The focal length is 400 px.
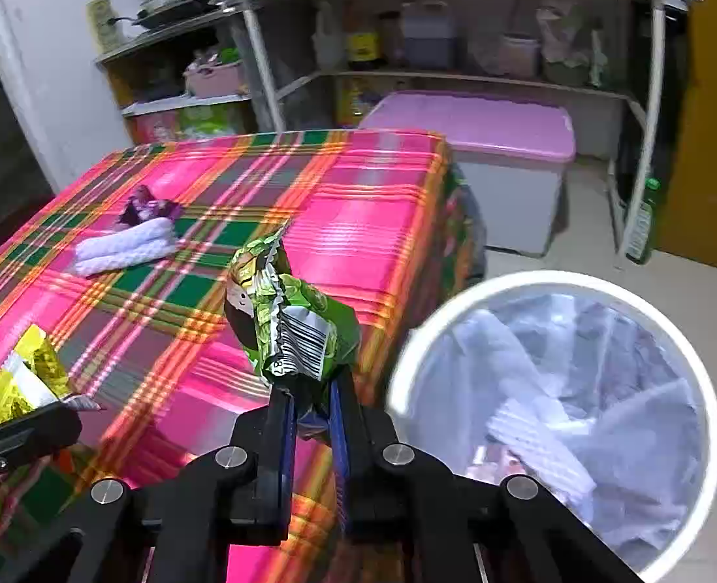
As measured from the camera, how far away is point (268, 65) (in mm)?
992

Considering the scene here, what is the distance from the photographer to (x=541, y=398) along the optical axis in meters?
0.346

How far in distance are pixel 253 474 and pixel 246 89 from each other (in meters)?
1.174

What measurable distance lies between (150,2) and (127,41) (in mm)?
216

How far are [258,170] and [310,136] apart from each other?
91 millimetres

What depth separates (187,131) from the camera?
4.310 feet

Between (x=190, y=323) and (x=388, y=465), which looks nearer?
(x=388, y=465)

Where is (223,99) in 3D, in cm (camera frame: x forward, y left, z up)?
(106.6, 39.5, 58.3)

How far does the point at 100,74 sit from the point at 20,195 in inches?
71.52

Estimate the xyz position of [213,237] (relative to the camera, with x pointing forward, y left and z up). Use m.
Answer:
(0.351, 0.132, 0.050)

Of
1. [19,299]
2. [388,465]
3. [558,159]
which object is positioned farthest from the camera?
[558,159]

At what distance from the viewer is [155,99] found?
1260 mm

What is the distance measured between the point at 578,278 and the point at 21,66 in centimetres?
162.7

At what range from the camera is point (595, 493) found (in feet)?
0.853

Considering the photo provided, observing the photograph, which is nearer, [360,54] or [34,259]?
[34,259]

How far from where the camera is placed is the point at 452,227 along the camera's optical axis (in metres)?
0.453

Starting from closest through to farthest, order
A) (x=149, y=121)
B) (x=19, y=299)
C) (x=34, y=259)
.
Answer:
(x=19, y=299)
(x=34, y=259)
(x=149, y=121)

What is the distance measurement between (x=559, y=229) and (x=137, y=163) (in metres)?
1.096

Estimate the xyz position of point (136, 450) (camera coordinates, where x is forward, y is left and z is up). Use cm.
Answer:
(19.8, 12.8, -9.6)

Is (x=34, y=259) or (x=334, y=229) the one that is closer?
(x=334, y=229)

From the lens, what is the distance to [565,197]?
1.189 meters

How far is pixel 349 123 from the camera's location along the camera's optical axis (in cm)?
134.9

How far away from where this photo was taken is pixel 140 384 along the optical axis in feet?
0.771
